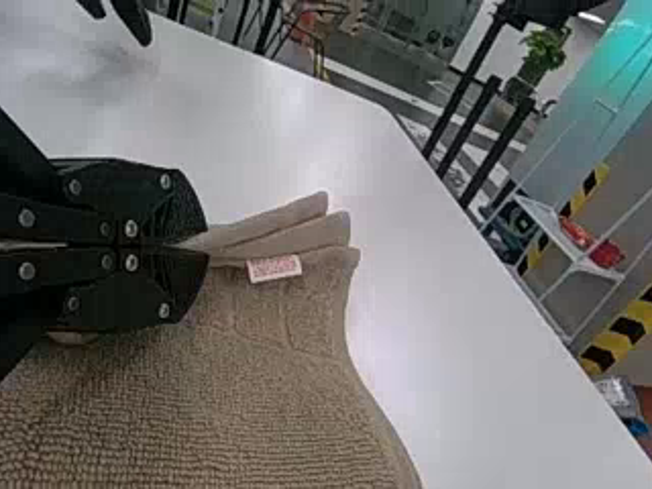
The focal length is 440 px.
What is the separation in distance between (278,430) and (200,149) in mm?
294

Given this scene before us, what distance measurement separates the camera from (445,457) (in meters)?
0.248

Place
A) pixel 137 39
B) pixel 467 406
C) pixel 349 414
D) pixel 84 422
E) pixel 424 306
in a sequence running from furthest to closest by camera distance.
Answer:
pixel 137 39, pixel 424 306, pixel 467 406, pixel 349 414, pixel 84 422

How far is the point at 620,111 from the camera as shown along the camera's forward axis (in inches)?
79.95

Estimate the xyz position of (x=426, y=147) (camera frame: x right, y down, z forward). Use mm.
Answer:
(520, -498, 2242)

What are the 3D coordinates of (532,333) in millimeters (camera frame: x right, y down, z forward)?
(195, 83, 402)

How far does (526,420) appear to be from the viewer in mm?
299

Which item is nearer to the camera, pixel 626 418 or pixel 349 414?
pixel 349 414

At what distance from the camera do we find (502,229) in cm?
267.2

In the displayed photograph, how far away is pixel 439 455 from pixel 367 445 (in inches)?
2.05

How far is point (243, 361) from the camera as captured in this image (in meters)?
0.240

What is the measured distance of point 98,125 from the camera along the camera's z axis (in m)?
0.386

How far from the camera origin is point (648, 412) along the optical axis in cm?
200.1

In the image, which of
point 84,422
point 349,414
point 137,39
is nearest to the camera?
point 84,422

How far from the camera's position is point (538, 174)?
2.471m

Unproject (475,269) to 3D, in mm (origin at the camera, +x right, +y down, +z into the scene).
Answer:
(159, 27, 460)

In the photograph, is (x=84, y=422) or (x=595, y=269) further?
(x=595, y=269)

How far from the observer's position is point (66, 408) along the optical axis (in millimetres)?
188

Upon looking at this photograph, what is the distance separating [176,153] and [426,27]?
280.40 inches

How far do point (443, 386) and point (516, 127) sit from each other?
2.113 m

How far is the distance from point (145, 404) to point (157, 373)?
0.017 m

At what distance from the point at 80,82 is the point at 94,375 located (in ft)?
1.117
